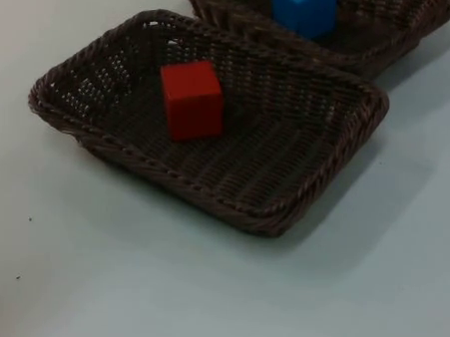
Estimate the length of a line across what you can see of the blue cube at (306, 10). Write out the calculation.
True size ~ 6.8 cm
Opposite edges: (271, 10), (335, 10)
Apparent size = 335 - 271 = 64 px
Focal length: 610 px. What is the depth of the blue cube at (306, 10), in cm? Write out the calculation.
Distance = focal length * true size / apparent size = 610 * 6.8 / 64 = 64.8 cm
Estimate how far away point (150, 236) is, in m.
0.518
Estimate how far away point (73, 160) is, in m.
0.591
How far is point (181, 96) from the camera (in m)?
0.542
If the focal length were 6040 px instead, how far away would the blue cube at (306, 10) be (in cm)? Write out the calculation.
Distance = focal length * true size / apparent size = 6040 * 6.8 / 64 = 641.8 cm
